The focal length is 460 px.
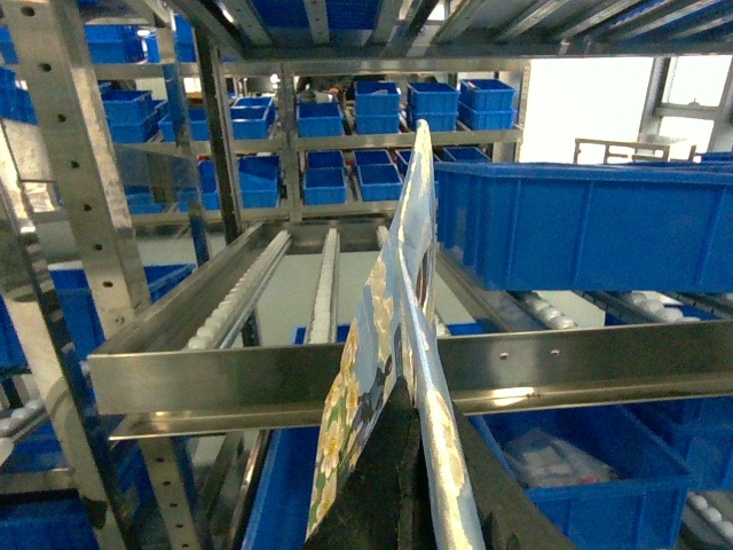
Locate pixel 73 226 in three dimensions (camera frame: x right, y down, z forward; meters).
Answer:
(-0.359, -0.070, 0.534)

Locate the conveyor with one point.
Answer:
(229, 384)

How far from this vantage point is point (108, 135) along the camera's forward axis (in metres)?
0.539

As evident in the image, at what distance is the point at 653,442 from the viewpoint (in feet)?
3.081

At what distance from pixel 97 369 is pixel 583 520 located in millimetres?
856

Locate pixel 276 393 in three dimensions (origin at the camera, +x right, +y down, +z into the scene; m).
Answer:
(-0.113, 0.121, 0.510)

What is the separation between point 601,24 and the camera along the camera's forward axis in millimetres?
1084

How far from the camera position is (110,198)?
54.0 centimetres

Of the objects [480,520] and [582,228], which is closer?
[480,520]

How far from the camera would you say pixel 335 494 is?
0.151 metres

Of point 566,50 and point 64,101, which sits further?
point 566,50

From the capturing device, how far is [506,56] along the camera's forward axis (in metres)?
1.144

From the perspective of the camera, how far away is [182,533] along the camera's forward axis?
2.536ft

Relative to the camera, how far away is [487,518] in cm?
6.2

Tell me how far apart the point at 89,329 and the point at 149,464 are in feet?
1.611

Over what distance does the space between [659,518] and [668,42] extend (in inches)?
44.52

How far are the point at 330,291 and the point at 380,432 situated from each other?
0.758 metres

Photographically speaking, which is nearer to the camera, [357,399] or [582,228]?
[357,399]

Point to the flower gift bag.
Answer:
[378,344]
